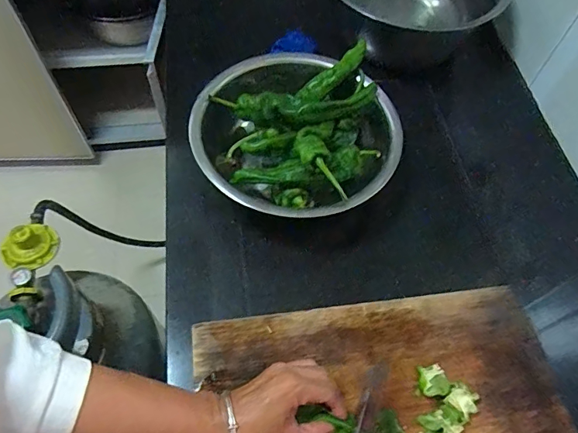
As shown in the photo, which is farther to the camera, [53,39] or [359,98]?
[53,39]

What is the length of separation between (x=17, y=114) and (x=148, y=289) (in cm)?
66.5

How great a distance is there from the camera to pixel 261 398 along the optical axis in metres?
0.381

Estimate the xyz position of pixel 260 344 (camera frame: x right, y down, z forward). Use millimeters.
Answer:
(-30, 138, 473)

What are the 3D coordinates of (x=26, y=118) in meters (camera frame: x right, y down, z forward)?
(-0.809, -0.301, 1.352)

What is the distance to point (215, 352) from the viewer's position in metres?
0.467

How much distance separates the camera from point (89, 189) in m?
1.512

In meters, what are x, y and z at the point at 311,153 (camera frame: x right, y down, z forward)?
(0.026, -0.074, 0.514)

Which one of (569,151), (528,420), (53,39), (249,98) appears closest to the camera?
(528,420)

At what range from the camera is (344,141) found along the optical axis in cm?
60.0

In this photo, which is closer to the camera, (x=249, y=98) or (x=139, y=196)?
(x=249, y=98)

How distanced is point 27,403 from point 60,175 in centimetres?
134.2

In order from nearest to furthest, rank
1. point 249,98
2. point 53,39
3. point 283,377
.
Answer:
point 283,377 → point 249,98 → point 53,39

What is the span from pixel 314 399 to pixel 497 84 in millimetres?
575

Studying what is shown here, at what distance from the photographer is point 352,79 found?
23.89 inches

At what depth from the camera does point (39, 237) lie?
68.3cm

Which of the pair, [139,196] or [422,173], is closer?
[422,173]

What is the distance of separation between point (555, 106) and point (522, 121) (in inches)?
1.90

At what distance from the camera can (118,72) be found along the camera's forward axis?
1.365 m

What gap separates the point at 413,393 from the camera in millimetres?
455

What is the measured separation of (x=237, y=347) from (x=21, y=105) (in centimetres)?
122.2

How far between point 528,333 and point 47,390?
48.4cm

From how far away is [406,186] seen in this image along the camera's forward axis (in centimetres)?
73.4
